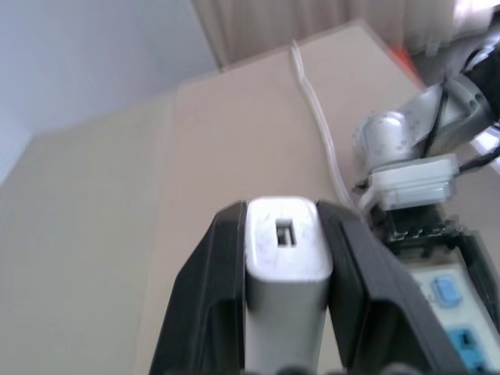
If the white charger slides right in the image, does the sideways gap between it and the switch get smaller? yes
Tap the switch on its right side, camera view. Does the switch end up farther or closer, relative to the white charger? closer
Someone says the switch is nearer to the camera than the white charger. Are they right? no
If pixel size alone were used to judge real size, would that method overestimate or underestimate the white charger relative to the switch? overestimate
